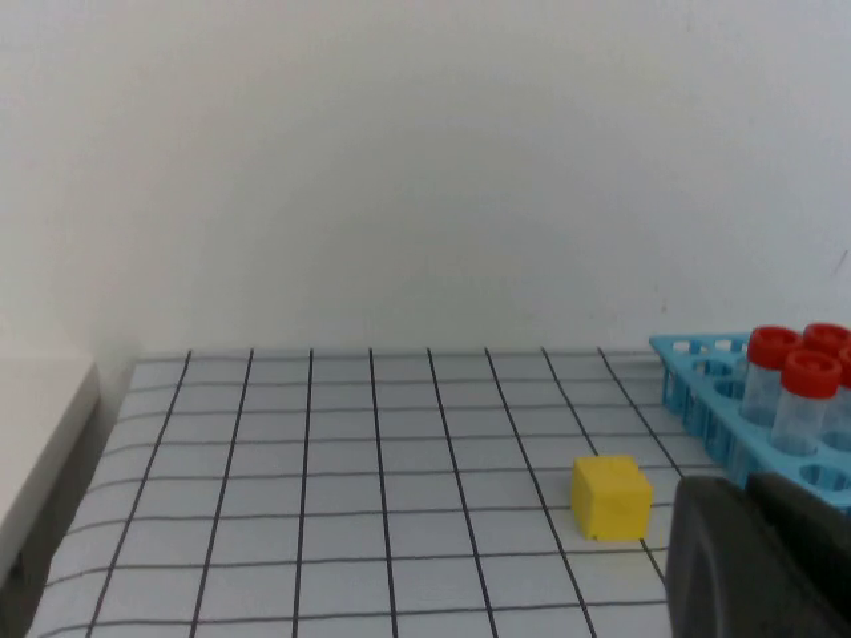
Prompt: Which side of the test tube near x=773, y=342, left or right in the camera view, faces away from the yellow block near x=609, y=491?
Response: right

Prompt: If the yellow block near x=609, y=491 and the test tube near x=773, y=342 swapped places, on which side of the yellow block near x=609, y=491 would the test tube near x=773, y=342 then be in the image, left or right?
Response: left

